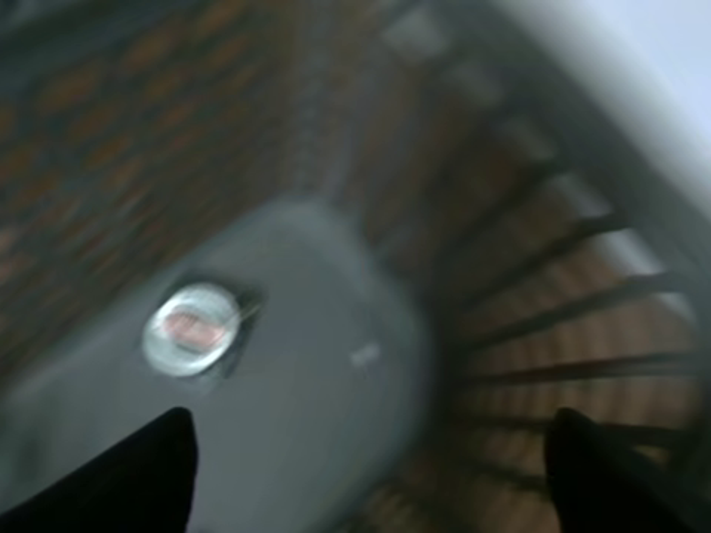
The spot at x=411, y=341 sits 39.8 centimeters from the camera.
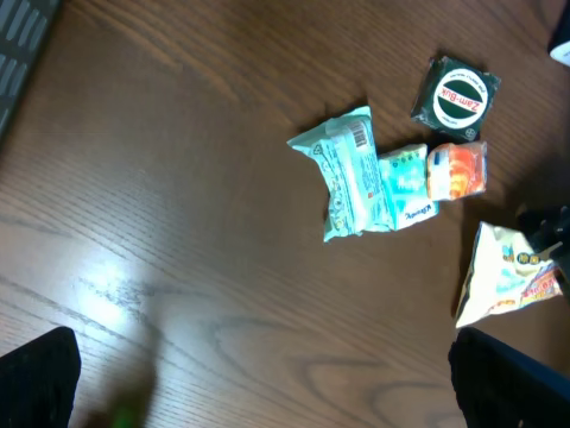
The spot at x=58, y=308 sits 34.9 centimeters from the camera.
